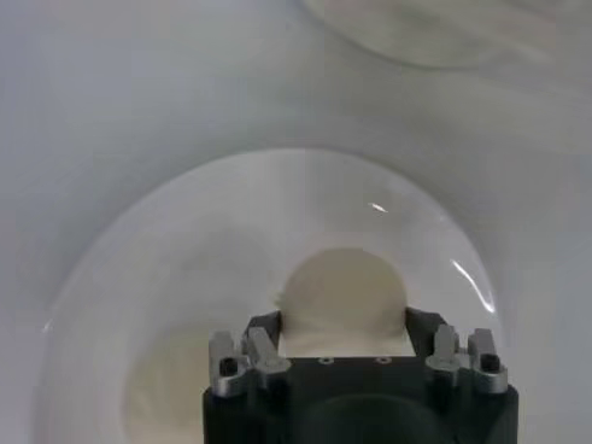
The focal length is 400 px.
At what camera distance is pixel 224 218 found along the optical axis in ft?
0.860

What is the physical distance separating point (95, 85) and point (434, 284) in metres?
0.268

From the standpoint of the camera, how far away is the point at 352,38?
0.945 feet

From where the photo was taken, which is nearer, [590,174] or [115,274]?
[115,274]

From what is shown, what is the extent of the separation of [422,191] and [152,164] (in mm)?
195

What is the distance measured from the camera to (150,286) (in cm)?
26.1

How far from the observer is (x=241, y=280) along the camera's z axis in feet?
0.902

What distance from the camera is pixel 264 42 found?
28.0 centimetres

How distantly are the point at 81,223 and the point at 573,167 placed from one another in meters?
0.386

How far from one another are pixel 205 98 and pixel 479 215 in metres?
0.226

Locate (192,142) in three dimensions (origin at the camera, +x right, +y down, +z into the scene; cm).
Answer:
(-6.9, -5.3, 27.3)

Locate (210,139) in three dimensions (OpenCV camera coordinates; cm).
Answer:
(-5.7, -5.6, 27.5)

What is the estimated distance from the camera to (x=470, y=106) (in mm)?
309

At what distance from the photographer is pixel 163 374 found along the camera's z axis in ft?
0.879

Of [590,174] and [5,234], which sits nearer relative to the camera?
[5,234]

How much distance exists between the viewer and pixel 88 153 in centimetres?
26.2

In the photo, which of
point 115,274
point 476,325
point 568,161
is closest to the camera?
point 115,274
